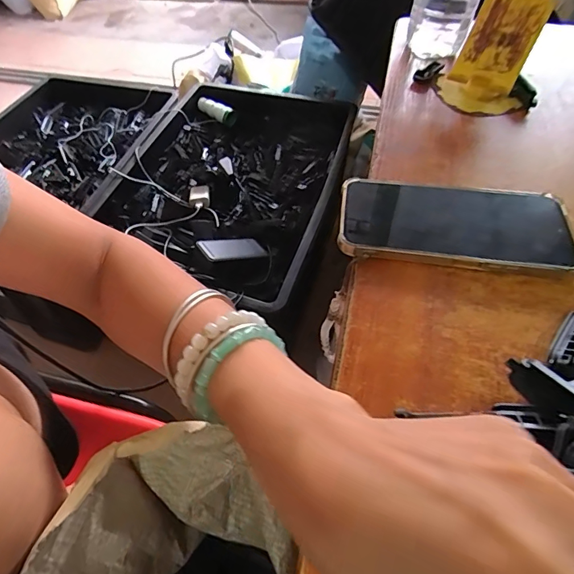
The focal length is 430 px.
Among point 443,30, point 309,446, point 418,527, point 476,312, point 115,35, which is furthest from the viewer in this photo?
point 115,35

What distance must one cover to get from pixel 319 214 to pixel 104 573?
622 millimetres

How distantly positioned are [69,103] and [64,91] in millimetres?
35

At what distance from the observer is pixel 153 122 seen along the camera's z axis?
3.093ft

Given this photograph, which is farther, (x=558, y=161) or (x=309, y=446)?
(x=558, y=161)

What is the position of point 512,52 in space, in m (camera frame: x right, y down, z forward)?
(0.215, -0.232, 0.437)

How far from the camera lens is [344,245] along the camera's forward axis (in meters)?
0.347

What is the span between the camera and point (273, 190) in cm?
88.8

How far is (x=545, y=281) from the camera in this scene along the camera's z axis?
0.346m

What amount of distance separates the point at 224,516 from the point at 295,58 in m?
1.326

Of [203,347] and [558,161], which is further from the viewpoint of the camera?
[558,161]

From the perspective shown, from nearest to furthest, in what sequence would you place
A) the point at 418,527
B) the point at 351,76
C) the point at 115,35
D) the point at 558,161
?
the point at 418,527 < the point at 558,161 < the point at 351,76 < the point at 115,35

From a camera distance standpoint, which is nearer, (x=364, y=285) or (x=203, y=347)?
(x=203, y=347)

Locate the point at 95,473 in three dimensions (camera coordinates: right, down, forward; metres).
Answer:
(-0.105, 0.100, 0.231)

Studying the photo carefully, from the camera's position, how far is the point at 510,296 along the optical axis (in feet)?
1.108

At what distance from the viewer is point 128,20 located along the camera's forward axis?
2004 mm

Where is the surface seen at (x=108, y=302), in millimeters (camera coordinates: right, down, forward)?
(-116, 9, 264)

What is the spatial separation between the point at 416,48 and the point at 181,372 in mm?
540

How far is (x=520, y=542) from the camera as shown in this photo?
121 millimetres

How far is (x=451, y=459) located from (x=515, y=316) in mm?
212

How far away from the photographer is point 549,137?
1.493 ft

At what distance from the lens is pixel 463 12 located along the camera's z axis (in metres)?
0.491

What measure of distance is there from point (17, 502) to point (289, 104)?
981 millimetres
